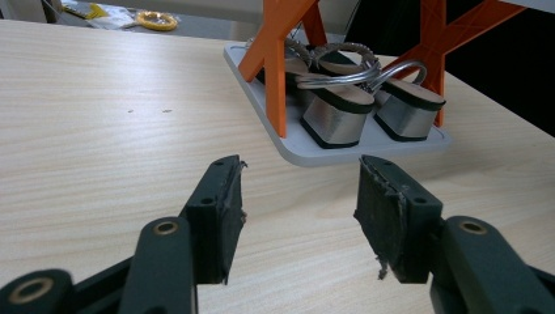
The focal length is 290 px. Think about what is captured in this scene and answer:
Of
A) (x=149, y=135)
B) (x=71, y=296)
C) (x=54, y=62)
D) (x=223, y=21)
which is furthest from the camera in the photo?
(x=223, y=21)

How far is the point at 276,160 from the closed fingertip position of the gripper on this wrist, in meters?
0.15

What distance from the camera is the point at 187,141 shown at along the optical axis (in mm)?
254

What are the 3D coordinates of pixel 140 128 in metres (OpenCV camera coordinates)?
(-0.122, -0.025, 0.253)

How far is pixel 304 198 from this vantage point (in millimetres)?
237

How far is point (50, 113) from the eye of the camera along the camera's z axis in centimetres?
24.0

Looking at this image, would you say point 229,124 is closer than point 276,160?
No

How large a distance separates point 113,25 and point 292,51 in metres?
1.96

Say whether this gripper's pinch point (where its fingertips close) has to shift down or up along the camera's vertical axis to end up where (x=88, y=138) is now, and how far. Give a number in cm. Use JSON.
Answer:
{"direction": "up", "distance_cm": 2.3}

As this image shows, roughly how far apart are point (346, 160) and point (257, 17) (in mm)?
1502

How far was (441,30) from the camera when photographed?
35.2 cm

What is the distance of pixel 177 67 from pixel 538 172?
0.49 meters

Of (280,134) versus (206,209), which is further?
(280,134)

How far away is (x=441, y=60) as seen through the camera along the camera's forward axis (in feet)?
1.18

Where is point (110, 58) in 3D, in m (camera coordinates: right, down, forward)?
(-0.198, -0.118, 0.334)

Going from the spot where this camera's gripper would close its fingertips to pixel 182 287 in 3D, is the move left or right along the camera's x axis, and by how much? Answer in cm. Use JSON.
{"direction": "left", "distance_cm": 2.7}

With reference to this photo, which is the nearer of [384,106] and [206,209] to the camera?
[206,209]

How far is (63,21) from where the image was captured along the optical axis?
1.72 metres

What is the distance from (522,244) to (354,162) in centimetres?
16.9

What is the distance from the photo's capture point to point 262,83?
13.76 inches

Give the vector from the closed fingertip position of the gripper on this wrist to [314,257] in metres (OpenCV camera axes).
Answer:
(0.016, 0.062, 0.083)

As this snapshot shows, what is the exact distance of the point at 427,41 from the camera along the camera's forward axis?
14.53 inches

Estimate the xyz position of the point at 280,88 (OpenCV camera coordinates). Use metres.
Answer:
(0.003, -0.066, 0.270)

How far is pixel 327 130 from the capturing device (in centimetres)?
27.3

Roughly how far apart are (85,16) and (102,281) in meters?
2.38

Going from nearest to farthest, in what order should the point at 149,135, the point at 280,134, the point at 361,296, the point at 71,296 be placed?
1. the point at 71,296
2. the point at 361,296
3. the point at 149,135
4. the point at 280,134

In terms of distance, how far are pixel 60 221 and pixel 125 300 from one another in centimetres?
16.3
